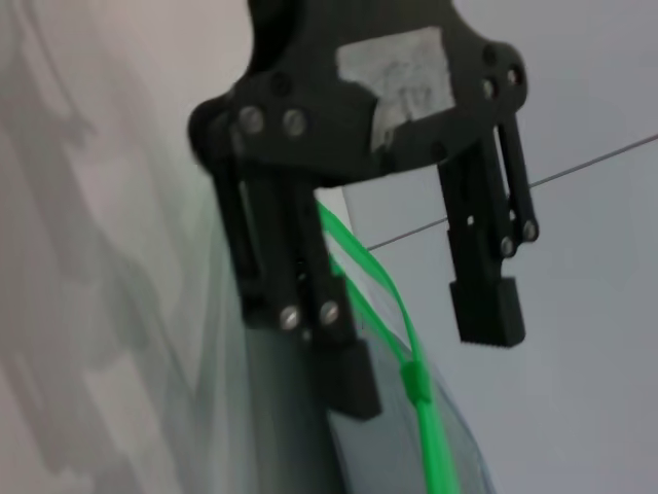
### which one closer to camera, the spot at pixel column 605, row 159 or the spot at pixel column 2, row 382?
spot at pixel column 2, row 382

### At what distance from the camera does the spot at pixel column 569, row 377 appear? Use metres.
0.515

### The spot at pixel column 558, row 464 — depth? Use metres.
0.507

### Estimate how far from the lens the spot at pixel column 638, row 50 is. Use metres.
0.508

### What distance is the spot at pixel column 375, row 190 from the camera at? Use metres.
0.577

